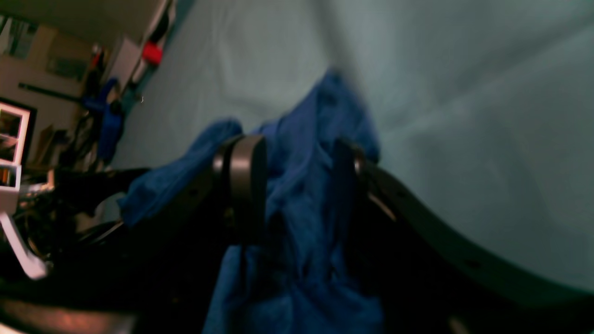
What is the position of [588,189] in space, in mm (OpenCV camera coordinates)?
(115, 9, 98)

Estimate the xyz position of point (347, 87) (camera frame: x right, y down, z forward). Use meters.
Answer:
(0.034, -0.054, 0.172)

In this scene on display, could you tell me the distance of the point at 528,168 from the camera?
4.38 inches

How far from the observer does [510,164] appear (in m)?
0.116

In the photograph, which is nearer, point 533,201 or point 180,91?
point 533,201

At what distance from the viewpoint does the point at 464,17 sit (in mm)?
139

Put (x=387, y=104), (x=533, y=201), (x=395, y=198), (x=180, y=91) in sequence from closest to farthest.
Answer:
(x=395, y=198) → (x=533, y=201) → (x=387, y=104) → (x=180, y=91)

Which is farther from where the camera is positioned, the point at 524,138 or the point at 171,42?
the point at 171,42

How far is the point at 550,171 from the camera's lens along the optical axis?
0.107 metres

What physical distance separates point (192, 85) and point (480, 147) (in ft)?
1.161

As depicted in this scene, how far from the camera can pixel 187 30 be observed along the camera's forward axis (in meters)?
0.424

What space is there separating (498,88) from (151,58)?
1.890ft

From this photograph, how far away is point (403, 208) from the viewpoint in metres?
0.073

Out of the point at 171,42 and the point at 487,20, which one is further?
the point at 171,42

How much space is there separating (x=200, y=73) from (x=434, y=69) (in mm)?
303

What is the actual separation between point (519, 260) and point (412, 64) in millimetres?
116

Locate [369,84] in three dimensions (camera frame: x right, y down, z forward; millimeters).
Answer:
(48, -56, 171)

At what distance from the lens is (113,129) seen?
0.615m

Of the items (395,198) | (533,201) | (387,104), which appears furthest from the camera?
(387,104)

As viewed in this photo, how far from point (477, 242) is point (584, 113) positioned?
0.225 feet

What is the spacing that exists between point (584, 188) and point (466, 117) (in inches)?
2.13

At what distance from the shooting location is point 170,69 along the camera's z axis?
446 mm

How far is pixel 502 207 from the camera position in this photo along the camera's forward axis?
115mm
